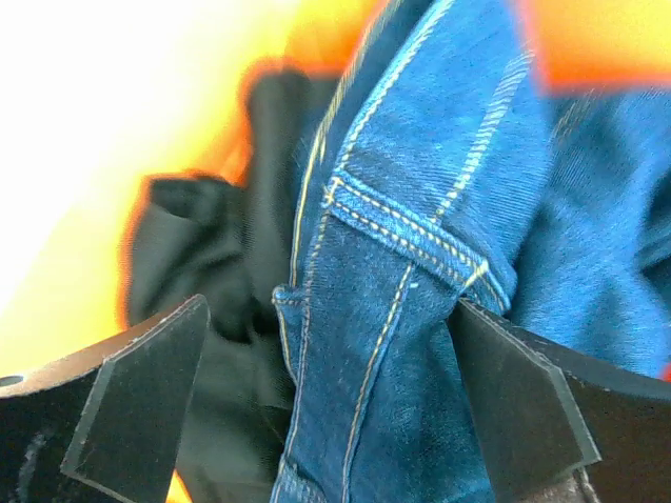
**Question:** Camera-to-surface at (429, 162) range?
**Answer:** 0.131 metres

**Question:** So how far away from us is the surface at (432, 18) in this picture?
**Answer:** 0.140 metres

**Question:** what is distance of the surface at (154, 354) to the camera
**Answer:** 0.102 metres

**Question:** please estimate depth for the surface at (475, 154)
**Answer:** 0.135 metres

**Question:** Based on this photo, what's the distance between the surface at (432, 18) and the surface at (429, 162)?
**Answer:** 0.052 metres

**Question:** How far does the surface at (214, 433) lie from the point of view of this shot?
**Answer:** 0.200 metres

